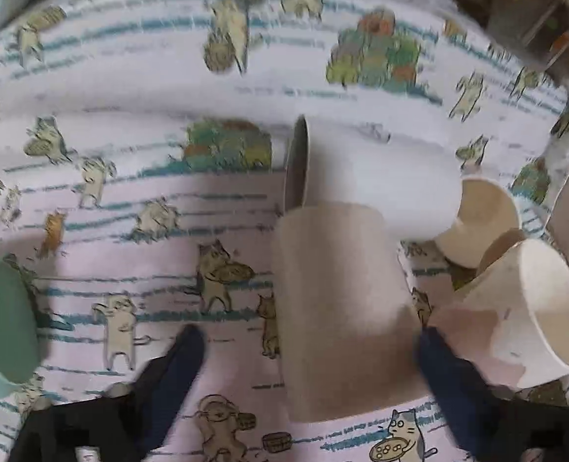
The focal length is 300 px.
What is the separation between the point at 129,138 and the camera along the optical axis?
20.4cm

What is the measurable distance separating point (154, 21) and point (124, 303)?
0.566 feet

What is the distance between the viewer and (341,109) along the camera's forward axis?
207mm

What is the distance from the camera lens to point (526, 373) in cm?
10.3

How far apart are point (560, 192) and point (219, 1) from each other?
0.431m

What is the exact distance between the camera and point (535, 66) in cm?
17.7

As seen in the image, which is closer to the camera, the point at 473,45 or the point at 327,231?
the point at 327,231

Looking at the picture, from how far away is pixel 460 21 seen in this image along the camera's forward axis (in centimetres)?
17.1

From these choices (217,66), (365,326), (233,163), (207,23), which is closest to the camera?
(365,326)

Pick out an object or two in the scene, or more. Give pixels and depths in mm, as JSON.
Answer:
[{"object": "white mug", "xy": [374, 172], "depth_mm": 166}, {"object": "white-and-pink cup", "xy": [522, 315], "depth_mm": 104}, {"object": "cat-print cloth", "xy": [113, 124], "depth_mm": 187}, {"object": "beige paper cup", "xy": [340, 306], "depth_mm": 125}]

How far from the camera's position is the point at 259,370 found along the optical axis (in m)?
0.165

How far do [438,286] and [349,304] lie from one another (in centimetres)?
12.8

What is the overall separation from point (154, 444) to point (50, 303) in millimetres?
159

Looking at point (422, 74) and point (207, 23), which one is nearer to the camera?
point (207, 23)

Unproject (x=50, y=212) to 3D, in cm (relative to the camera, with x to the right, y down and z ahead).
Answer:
(-19.7, -1.9, 19.8)

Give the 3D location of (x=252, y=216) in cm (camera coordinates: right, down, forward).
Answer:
(-2.4, -1.0, 22.3)

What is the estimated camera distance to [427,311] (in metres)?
0.199

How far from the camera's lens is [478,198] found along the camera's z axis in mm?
202
